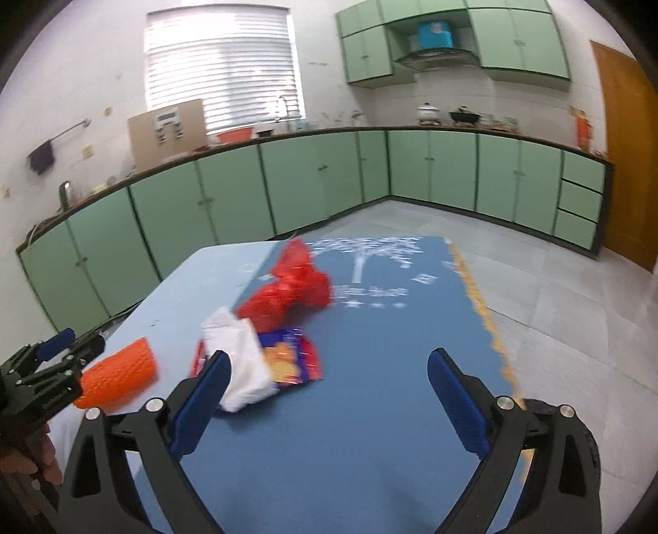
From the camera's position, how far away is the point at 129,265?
114.8 centimetres

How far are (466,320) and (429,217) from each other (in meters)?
1.96

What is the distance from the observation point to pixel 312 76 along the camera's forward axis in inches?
77.09

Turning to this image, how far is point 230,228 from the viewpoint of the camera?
1.55 meters

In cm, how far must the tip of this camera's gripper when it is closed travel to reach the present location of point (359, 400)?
9.8

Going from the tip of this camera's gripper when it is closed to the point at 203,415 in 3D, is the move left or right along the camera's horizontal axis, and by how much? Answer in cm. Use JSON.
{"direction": "left", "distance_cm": 4.7}

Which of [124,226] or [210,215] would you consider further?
[210,215]

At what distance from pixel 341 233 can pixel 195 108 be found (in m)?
1.44

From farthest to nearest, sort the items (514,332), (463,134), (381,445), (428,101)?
(428,101) > (463,134) > (514,332) > (381,445)

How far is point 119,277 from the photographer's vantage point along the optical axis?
1116 millimetres

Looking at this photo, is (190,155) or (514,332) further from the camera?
(190,155)

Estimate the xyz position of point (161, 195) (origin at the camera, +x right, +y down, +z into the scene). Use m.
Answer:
(-0.972, -0.488, 1.163)

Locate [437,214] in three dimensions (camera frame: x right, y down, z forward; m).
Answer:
(0.959, -0.588, 2.054)

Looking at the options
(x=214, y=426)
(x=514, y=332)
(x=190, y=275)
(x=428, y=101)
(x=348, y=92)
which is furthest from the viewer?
(x=348, y=92)

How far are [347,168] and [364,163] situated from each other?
0.23 m

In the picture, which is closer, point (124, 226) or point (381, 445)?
point (381, 445)

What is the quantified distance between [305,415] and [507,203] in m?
2.14

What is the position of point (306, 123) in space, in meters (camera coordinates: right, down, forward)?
(-0.229, -1.546, 2.129)

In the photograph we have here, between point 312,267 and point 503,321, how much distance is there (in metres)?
0.99

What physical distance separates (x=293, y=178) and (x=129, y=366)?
1715 millimetres

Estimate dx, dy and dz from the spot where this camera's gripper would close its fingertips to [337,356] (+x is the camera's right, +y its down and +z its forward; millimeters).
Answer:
(6, 40, 114)

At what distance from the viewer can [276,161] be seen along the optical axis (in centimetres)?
156.8

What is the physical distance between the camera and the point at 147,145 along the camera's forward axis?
3.697ft

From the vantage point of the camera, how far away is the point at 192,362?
9.83 inches

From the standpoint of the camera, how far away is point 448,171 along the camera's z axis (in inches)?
74.22

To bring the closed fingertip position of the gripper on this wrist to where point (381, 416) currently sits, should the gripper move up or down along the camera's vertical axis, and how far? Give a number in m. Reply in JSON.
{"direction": "down", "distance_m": 0.074}

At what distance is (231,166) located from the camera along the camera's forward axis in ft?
4.56
